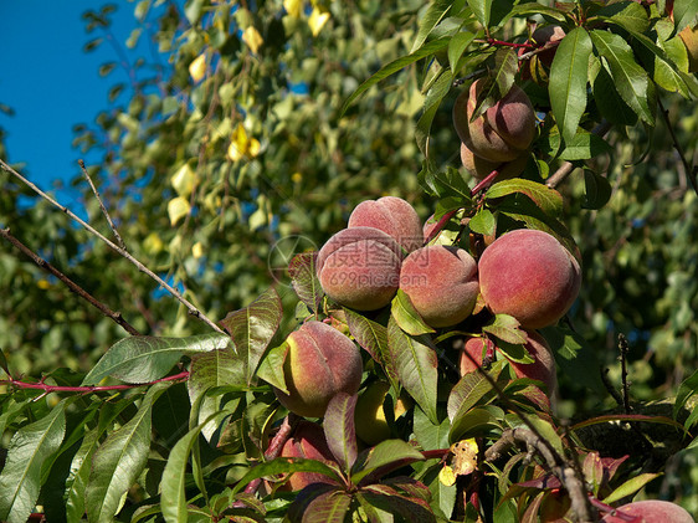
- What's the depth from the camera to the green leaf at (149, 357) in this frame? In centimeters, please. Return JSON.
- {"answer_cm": 71}
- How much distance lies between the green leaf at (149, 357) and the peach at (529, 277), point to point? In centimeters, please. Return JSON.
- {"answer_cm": 25}
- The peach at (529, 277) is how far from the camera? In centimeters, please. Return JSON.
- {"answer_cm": 70}
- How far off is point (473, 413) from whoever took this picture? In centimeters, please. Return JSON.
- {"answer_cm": 64}
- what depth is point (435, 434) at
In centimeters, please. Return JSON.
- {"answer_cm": 68}
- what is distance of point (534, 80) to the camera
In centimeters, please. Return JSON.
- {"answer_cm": 82}
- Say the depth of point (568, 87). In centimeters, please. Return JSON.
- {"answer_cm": 72}
